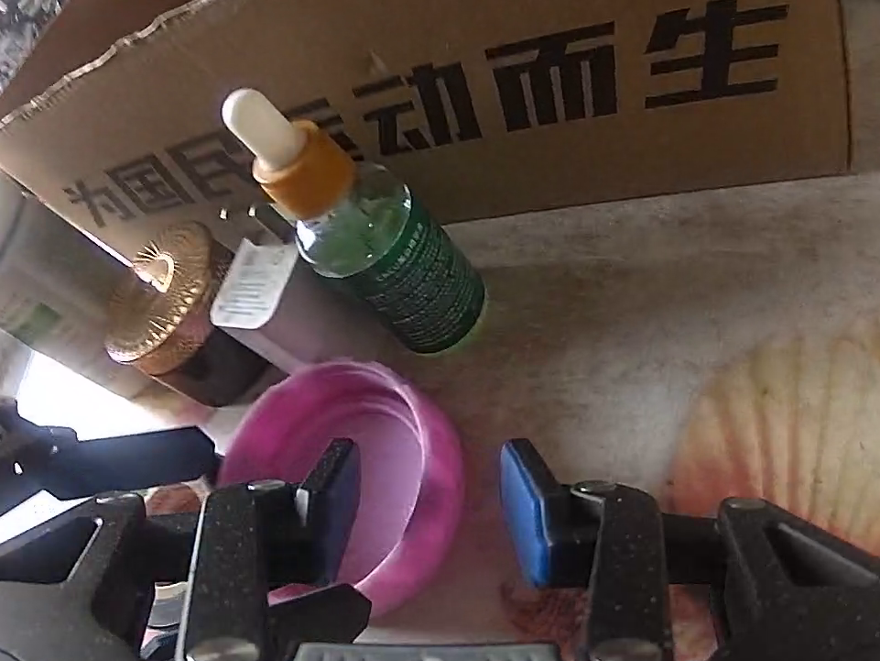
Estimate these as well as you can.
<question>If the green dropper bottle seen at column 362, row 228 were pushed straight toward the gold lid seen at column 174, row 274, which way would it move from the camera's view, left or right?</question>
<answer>Left</answer>
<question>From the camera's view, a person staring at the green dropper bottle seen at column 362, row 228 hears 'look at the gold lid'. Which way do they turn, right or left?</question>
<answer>Left</answer>
